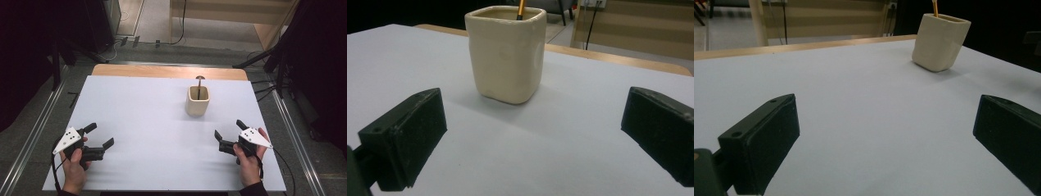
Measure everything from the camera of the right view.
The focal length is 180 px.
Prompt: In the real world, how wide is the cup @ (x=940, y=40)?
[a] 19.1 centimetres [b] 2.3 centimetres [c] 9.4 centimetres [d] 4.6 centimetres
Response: [c] 9.4 centimetres

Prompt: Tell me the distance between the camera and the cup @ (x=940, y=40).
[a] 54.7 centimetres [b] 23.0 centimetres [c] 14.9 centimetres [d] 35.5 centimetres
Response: [d] 35.5 centimetres

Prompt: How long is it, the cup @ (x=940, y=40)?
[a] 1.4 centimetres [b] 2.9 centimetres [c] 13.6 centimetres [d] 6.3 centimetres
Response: [c] 13.6 centimetres

